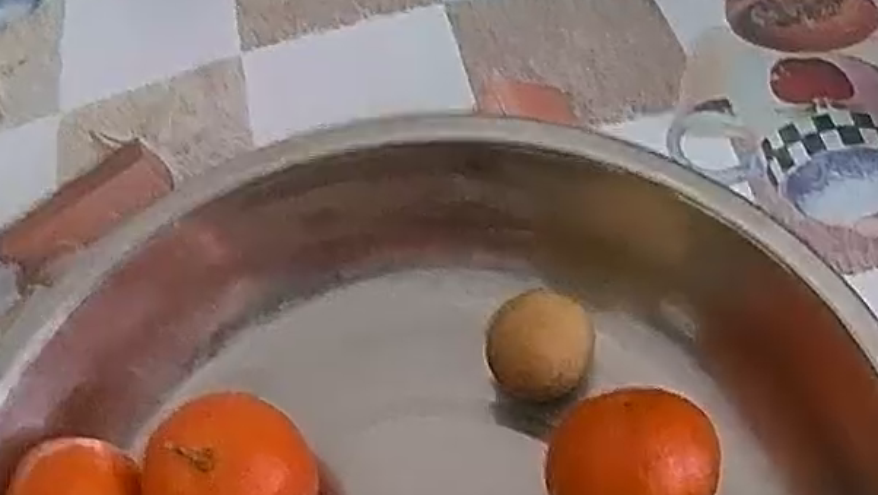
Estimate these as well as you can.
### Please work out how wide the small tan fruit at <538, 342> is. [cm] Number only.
2.4

